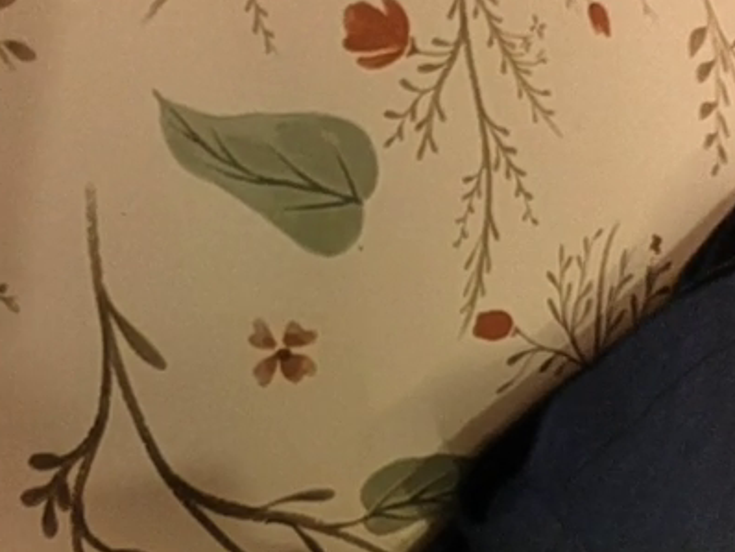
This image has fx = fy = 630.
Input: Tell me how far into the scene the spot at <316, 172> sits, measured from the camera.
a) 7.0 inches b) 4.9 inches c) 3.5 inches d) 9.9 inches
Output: c) 3.5 inches
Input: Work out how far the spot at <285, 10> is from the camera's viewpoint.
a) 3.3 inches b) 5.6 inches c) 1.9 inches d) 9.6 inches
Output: a) 3.3 inches
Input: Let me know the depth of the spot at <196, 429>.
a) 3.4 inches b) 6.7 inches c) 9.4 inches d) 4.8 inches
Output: a) 3.4 inches
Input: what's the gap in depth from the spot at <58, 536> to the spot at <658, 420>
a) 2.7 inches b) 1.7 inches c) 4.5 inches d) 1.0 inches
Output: b) 1.7 inches
